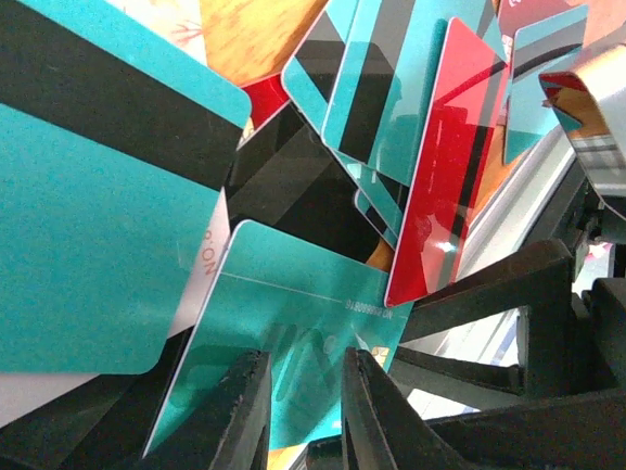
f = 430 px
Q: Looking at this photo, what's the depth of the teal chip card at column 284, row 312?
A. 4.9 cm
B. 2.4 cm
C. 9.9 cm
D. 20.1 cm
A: C.
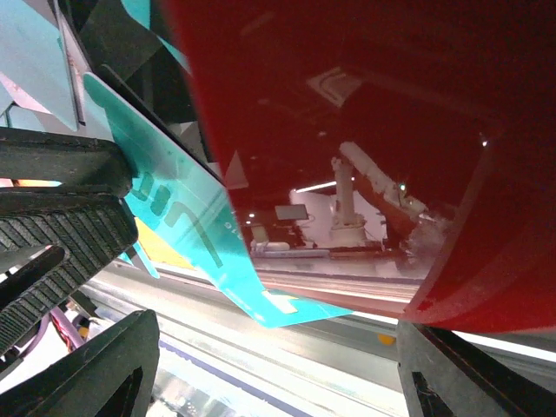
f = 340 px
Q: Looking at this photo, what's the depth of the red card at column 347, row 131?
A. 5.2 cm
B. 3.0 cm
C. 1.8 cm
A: A.
